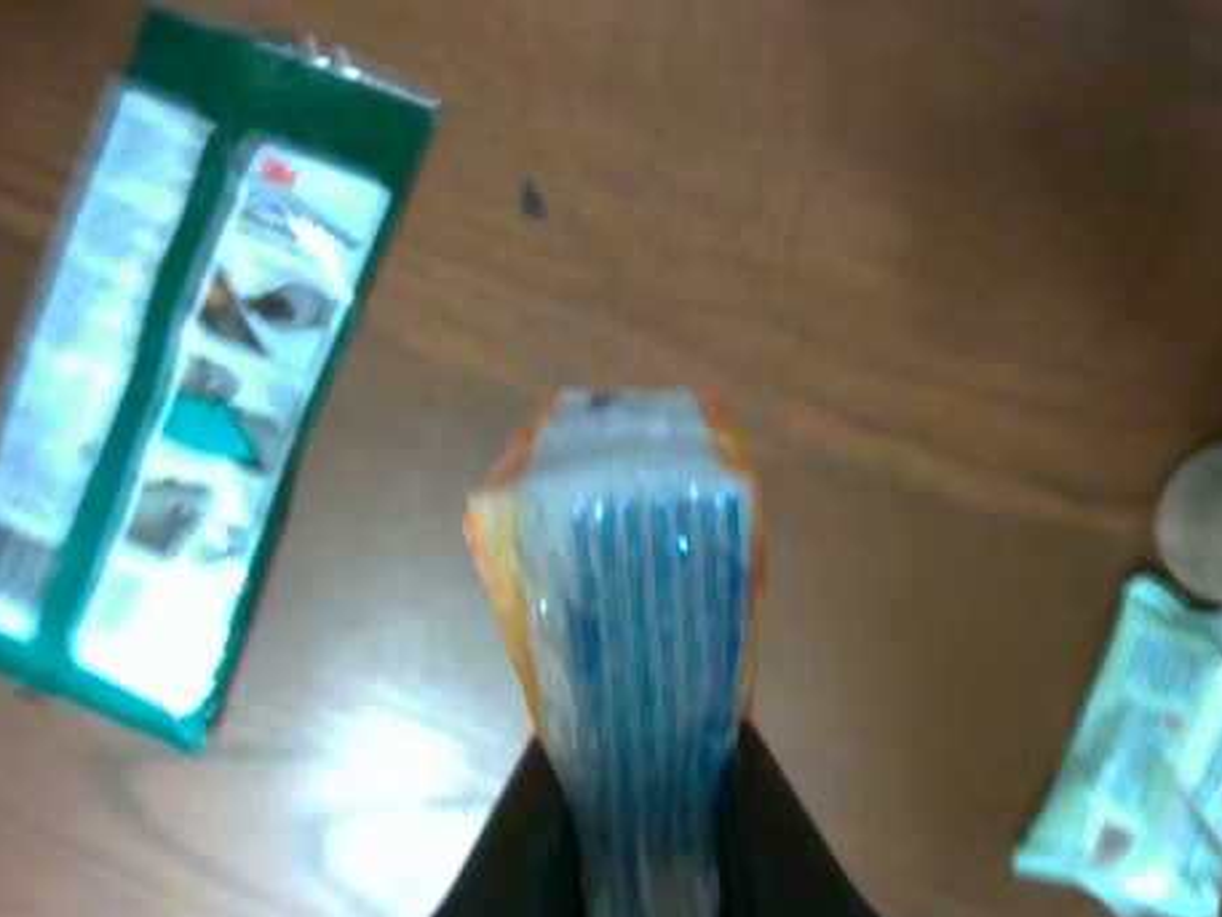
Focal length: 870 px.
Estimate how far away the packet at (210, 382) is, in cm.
39.9
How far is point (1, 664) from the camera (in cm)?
38.1
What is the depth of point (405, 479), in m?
0.379
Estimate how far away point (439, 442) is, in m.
0.377
